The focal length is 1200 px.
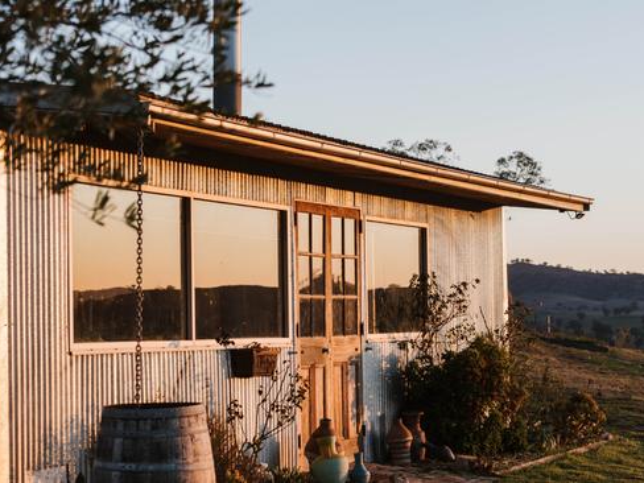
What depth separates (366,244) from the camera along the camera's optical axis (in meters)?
12.2

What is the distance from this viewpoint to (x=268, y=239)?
10639mm

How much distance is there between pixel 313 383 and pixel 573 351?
16.0 metres

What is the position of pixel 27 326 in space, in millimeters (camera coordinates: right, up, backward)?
(-1945, -562, -7979)

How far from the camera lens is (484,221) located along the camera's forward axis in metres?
14.3

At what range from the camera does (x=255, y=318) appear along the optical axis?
10392 mm

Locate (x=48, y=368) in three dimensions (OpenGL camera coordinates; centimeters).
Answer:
(-184, -85, -811)

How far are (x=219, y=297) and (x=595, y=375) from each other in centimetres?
1430

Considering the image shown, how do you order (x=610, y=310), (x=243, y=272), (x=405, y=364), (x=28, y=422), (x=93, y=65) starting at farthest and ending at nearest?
(x=610, y=310), (x=405, y=364), (x=243, y=272), (x=28, y=422), (x=93, y=65)

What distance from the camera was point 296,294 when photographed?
10.9 m

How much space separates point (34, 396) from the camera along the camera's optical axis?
26.2ft

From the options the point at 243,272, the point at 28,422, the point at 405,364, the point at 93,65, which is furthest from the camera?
the point at 405,364

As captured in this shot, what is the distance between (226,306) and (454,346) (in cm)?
428

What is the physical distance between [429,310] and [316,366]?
224cm

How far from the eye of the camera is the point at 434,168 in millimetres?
11790

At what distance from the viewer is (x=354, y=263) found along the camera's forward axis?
12.0m

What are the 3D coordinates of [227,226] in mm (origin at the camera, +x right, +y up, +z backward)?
(-788, 127, -10047)

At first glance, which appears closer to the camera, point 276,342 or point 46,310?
point 46,310

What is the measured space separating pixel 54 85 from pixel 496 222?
10369mm

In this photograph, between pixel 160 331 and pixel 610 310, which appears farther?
pixel 610 310

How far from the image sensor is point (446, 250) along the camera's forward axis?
44.2 ft

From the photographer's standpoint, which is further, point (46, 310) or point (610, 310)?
point (610, 310)

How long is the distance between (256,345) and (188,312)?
2.99ft
